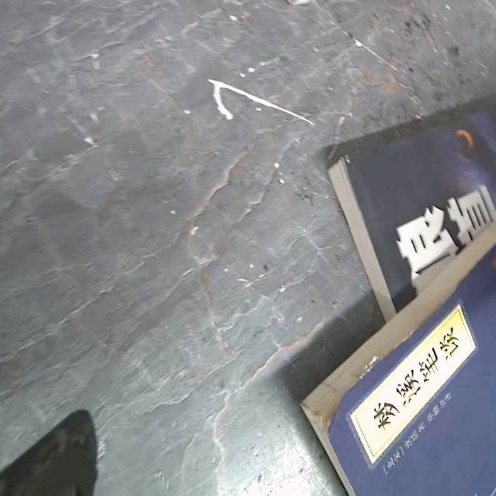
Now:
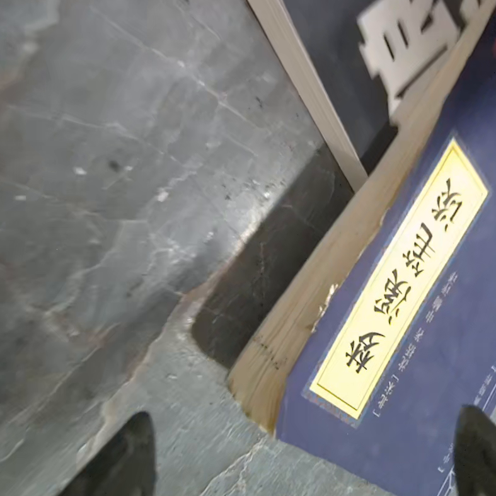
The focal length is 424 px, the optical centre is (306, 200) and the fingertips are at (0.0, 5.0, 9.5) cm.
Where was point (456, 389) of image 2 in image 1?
[443, 493]
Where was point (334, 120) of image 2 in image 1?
[379, 275]
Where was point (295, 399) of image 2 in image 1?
[342, 417]
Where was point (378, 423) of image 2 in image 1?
[385, 479]
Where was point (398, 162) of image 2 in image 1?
[423, 306]
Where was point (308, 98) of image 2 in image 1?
[366, 261]
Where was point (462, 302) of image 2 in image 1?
[453, 420]
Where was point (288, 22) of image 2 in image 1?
[362, 223]
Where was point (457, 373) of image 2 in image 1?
[445, 480]
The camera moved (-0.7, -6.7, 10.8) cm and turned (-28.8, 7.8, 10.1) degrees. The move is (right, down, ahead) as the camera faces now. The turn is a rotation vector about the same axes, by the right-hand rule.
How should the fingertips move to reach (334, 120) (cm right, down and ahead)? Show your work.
In image 1: (379, 275)
Lens distortion: small, but non-square pixels can throw off triangulation
Estimated depth ≈ 13.5 cm
Right of the camera = (x - centre x) × depth / focal length = (334 - 306) × 13.5 / 424 = 0.9 cm
Down from the camera = (y - centre y) × depth / focal length = (120 - 200) × 13.5 / 424 = -2.5 cm
Offset = (right, down, depth) - fingertips = (0.9, -2.5, 13.5) - (0.0, 5.0, 9.5) = (0.9, -7.5, 4.0) cm
Would the fingertips close on that exact spot? no
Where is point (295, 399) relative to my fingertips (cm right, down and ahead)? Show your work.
In image 1: (342, 417)
Lens distortion: small
Corrected for the turn = (342, 417) rotated by (28.8, -7.8, -10.1) degrees = (298, 184)
Shift in y = 184 - 399 = -215 px
Pixels from centre = 184 - 200 = -16 px
Depth = (focal length × move down - pixels from centre × move ahead) / shift = (424 × (-6.7) - (-16) × 10.8) / (-215) = (-2840.8 - (-172.8)) / (-215) = -2668 / (-215) = 12.4 cm
Right of the camera ≈ -0.3 cm
Down from the camera ≈ 5.5 cm
Offset = (right, down, depth) - fingertips = (-0.3, 5.5, 12.4) - (0.0, 5.0, 9.5) = (-0.3, 0.5, 2.9) cm
Would the fingertips close on that exact spot? no
